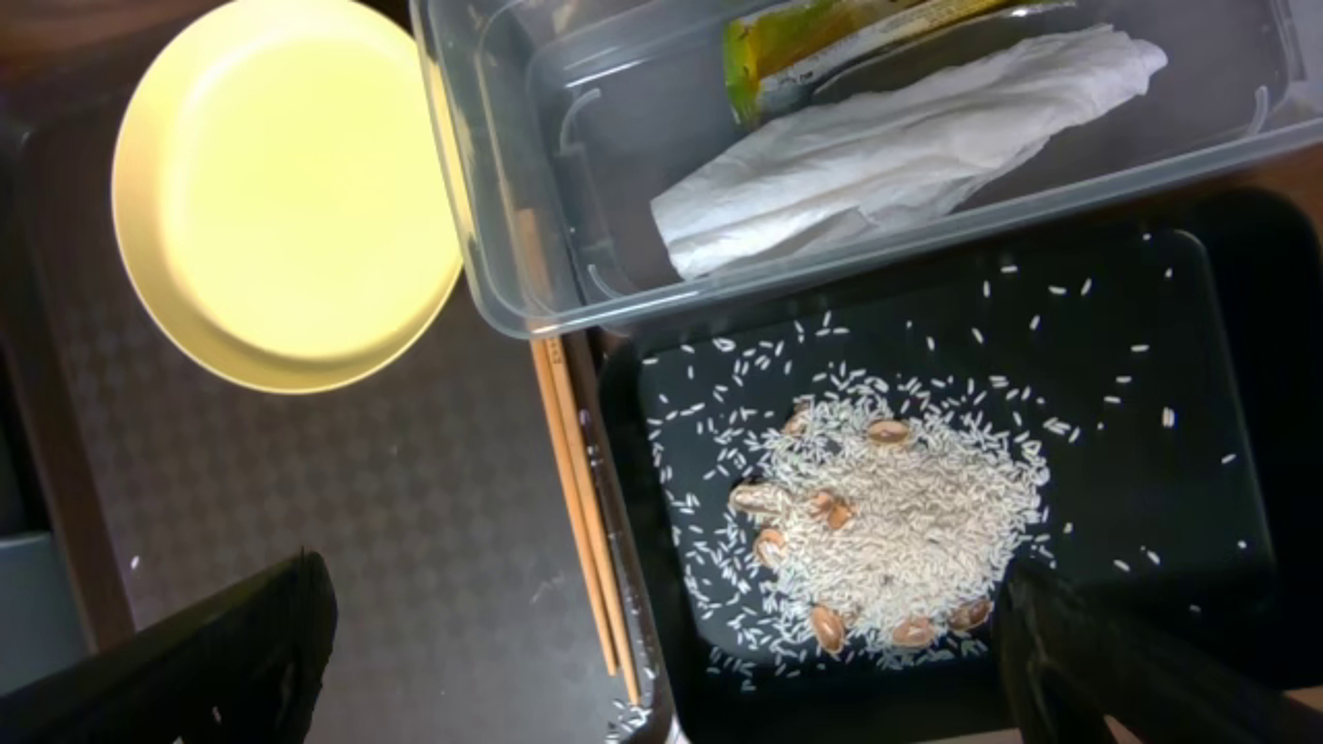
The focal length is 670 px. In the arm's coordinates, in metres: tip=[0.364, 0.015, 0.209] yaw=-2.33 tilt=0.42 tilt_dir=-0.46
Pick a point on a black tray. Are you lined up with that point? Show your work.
Black tray: at (1146, 488)
Going straight down, the gripper lands at: (718, 433)
Offset right in the image ≈ 0.183 m
Offset up in the image ≈ -0.020 m
Image right, in the arm's axes = (cos(yaw), sin(yaw)) = (cos(-2.33), sin(-2.33)) = (-0.688, -0.725)
Image up, in the arm's axes = (-sin(yaw), cos(yaw)) = (0.725, -0.688)
Move = offset right × image right + offset up × image up = 0.183 × (-0.688, -0.725) + (-0.020) × (0.725, -0.688) = (-0.140, -0.119) m
Target = tip + move = (0.364, 0.015) + (-0.140, -0.119) = (0.224, -0.104) m
Distance to move = √((-0.140)² + (-0.119)²) = 0.184 m
Lined up (within 0.02 m)? 0.184 ≥ 0.02, so no
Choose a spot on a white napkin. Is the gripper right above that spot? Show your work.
White napkin: at (856, 168)
Going straight down, the gripper lands at: (718, 433)
Offset right in the image ≈ 0.055 m
Offset up in the image ≈ 0.110 m
Image right, in the arm's axes = (cos(yaw), sin(yaw)) = (cos(-2.33), sin(-2.33)) = (-0.688, -0.725)
Image up, in the arm's axes = (-sin(yaw), cos(yaw)) = (0.725, -0.688)
Move = offset right × image right + offset up × image up = 0.055 × (-0.688, -0.725) + 0.110 × (0.725, -0.688) = (0.042, -0.116) m
Target = tip + move = (0.364, 0.015) + (0.042, -0.116) = (0.406, -0.101) m
Distance to move = √(0.042² + (-0.116)²) = 0.123 m
Lined up (within 0.02 m)? 0.123 ≥ 0.02, so no
